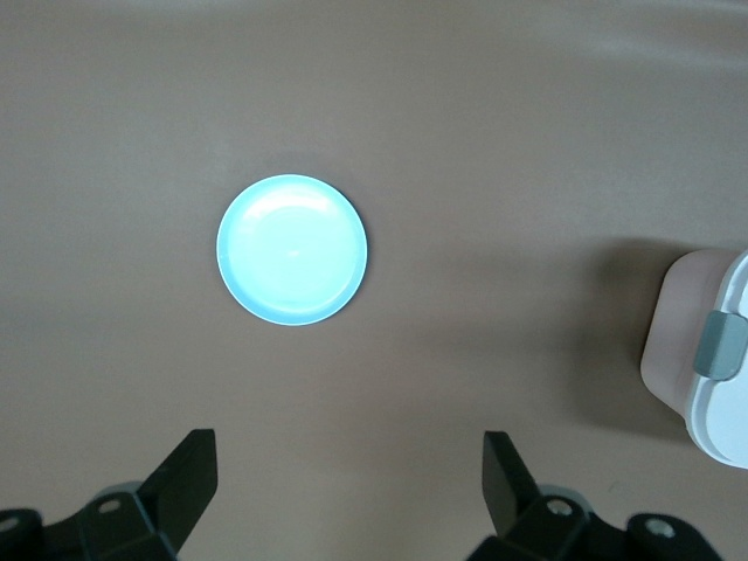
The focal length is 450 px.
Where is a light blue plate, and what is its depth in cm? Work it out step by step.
Location: (291, 249)
Edge pixels: (216, 250), (368, 250)
Size in pixels = 368 - 216 = 152 px
Real size ≈ 18.7 cm
Depth = focal length · real size / size in pixels = 450 · 18.7 / 152 = 55.4 cm
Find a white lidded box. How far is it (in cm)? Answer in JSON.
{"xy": [718, 351], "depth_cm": 42.9}
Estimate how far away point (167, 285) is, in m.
0.58
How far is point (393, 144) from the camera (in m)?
0.56
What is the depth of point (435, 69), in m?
0.54
